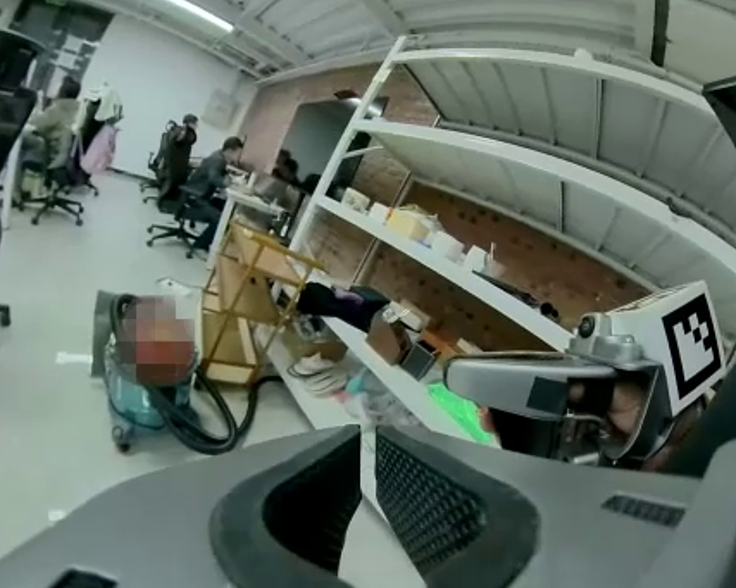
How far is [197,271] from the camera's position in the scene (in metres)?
2.094

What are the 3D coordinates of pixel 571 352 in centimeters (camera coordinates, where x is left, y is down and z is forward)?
(-16.5, 4.7, 17.8)

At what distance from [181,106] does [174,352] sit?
5.230 metres

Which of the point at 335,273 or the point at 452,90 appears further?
the point at 335,273

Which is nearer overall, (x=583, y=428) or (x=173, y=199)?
(x=583, y=428)

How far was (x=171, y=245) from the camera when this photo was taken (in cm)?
223.9

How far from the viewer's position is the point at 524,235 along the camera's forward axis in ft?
4.112

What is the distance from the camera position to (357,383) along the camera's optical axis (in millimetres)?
1328

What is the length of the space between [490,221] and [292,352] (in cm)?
133.0

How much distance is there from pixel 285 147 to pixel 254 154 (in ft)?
6.593

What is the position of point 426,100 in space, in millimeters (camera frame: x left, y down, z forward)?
(-456, -1515, 1755)

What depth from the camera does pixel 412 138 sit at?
0.996 m

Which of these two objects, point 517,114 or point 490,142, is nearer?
point 490,142

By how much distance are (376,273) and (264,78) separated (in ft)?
15.230

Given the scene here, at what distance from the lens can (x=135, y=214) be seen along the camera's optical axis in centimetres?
241.8

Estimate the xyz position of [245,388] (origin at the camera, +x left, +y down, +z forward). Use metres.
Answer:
(0.645, 0.499, 1.257)

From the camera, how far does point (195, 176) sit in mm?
2104

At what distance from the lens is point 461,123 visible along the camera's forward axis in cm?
146.1

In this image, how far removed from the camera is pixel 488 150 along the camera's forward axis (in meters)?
0.757

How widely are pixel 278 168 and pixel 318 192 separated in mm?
1117

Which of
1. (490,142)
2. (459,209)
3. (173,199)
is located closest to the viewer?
(490,142)

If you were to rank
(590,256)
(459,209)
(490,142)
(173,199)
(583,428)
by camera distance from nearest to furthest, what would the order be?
(583,428)
(490,142)
(590,256)
(459,209)
(173,199)

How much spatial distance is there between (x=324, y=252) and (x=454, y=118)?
4.684 ft
